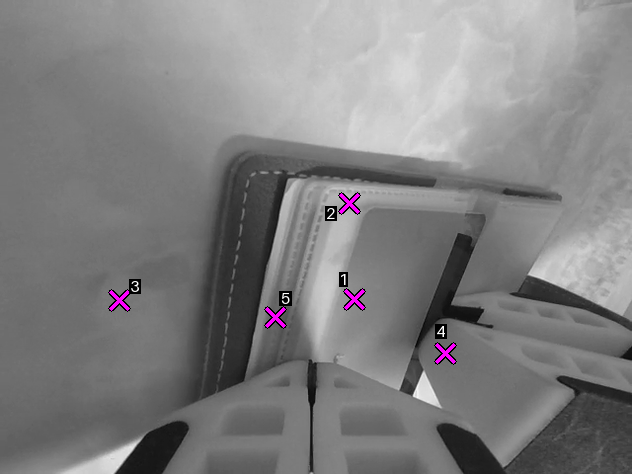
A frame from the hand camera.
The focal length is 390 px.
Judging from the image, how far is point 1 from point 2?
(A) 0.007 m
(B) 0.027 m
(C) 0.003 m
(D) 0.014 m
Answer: (B)
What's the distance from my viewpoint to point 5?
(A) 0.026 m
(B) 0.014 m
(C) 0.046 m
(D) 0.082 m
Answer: (D)
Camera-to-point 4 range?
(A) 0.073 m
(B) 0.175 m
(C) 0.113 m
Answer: (C)
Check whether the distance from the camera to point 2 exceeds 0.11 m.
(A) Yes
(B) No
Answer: (B)
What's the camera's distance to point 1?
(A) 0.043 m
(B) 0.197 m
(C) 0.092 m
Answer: (C)
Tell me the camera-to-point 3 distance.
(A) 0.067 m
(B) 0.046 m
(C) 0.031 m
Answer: (A)
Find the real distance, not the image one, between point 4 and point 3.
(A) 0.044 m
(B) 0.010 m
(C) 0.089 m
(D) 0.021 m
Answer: (C)
